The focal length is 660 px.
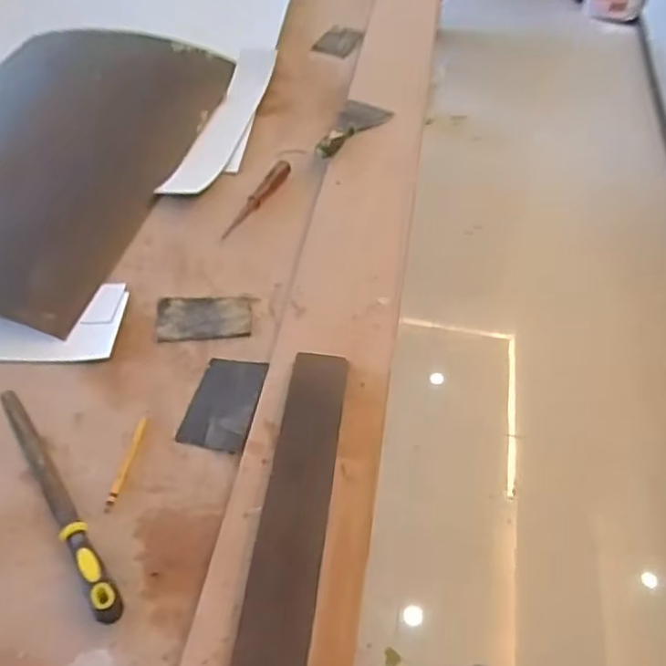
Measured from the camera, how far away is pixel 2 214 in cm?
94.9

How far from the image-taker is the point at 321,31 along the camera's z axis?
1434 millimetres

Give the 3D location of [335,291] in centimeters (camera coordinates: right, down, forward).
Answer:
(0.3, -5.6, 88.1)

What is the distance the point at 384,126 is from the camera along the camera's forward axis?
3.748 feet

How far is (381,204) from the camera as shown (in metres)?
0.997

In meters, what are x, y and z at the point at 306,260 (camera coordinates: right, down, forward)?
(-0.037, -0.102, 0.923)

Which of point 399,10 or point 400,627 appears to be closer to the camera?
point 399,10

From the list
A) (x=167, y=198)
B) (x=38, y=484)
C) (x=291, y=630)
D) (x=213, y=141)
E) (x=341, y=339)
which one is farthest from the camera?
(x=213, y=141)

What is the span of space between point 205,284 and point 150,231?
0.145m

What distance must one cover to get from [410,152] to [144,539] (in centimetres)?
75.5

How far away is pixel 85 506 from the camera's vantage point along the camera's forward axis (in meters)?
0.654

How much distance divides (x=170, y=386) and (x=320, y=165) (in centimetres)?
48.1

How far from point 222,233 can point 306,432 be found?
38.6 cm

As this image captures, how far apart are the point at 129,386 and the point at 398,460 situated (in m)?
1.157

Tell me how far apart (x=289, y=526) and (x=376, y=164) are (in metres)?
0.649

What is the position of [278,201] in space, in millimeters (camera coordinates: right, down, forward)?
(-83, -201, 1002)

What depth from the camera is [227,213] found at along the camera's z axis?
0.978m

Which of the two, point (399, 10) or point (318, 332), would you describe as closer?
point (318, 332)

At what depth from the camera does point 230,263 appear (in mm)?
911

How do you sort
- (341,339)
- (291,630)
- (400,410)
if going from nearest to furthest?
(291,630) → (341,339) → (400,410)

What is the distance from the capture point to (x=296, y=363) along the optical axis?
774mm

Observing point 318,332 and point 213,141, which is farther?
point 213,141

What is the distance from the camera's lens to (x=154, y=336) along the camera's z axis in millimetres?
814
